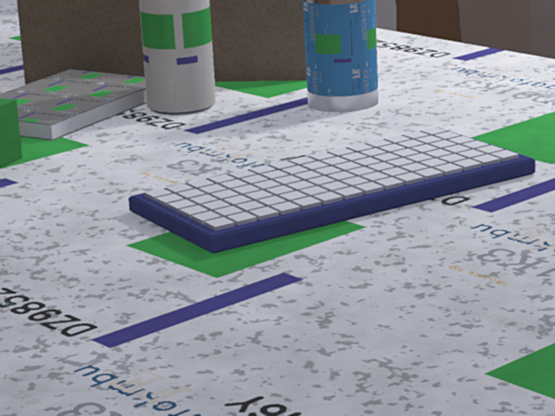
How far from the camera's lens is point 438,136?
1460mm

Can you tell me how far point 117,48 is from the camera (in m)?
1.764

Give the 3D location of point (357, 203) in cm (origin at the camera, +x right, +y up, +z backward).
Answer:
(6.1, 0.4, -131.1)

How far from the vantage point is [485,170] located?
137.2cm

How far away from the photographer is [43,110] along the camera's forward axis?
1618 millimetres

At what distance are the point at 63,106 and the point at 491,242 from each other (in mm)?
535

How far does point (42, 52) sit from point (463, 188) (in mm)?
585

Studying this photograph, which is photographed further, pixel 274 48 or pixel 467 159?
pixel 274 48

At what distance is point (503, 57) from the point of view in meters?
1.795

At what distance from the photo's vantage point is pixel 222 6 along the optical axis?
1.734 metres

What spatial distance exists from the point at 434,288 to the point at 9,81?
2.538 feet

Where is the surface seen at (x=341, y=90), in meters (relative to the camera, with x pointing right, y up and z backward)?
(0.059, 0.109, -1.611)

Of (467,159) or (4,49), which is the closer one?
(467,159)

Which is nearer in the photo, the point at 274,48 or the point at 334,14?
the point at 334,14

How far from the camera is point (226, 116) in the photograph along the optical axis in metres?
1.625

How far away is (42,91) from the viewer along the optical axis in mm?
1691

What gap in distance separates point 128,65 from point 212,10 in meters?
0.106
